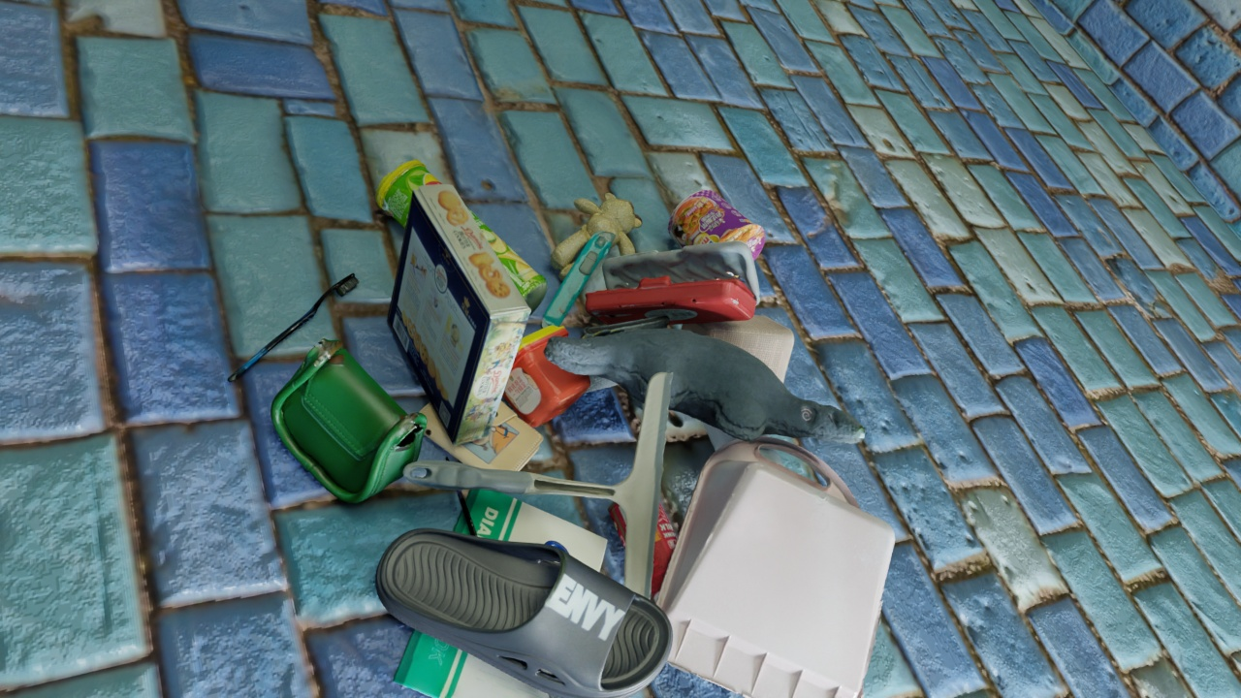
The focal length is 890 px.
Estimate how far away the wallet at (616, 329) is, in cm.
100.3
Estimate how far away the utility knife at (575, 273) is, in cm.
107.2
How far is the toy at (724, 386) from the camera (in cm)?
95.7
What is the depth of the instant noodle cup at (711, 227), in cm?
120.7
